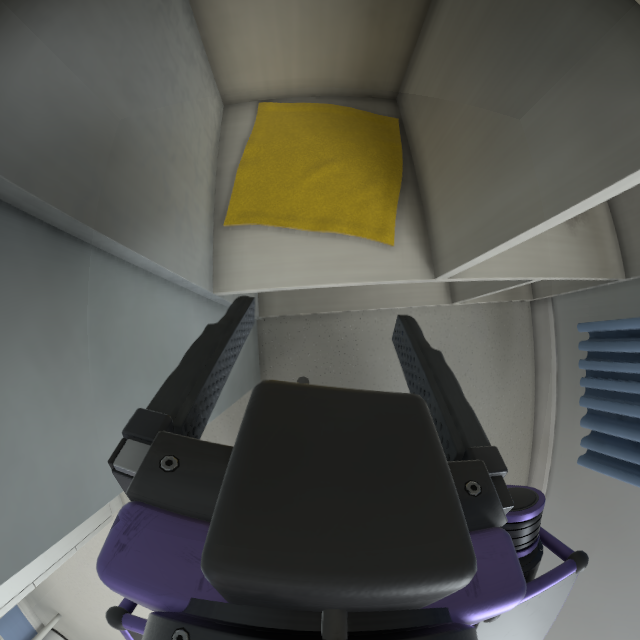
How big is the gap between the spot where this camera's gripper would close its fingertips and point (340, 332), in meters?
0.612

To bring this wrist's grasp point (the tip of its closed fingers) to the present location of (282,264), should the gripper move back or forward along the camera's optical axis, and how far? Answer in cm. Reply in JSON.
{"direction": "forward", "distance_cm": 19.4}

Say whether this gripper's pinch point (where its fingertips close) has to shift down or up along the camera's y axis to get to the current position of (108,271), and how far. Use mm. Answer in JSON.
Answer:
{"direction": "up", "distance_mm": 33}

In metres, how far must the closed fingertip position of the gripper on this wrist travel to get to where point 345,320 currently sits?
0.616

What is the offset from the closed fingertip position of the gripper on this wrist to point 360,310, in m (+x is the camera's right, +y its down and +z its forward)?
(0.097, -0.023, 0.559)

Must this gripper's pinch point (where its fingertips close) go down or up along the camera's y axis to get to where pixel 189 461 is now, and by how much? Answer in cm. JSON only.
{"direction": "down", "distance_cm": 3.1}

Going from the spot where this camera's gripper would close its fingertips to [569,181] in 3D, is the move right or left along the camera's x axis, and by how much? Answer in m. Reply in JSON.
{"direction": "right", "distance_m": 0.156}

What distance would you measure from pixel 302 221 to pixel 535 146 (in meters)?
0.279

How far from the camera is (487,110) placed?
188 millimetres

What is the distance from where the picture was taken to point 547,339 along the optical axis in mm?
729

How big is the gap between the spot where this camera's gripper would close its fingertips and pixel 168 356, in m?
0.175

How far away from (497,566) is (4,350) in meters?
0.180

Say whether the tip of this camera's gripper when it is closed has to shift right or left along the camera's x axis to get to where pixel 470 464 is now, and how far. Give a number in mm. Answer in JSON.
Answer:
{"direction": "right", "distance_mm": 34}

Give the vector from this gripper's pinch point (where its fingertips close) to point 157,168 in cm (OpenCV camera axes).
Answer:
(-13.8, -12.5, 3.0)

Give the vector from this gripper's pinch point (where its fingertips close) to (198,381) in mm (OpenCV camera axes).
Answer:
(-44, 22, -75)

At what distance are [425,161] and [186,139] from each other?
0.976ft

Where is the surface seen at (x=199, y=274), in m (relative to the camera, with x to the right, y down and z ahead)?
(-0.135, -0.051, 0.310)

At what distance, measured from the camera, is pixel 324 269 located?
14.33 inches

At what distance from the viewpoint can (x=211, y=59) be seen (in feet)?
0.912

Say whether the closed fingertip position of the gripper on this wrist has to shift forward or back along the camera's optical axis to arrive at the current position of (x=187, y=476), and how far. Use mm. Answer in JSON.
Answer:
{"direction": "back", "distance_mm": 118}
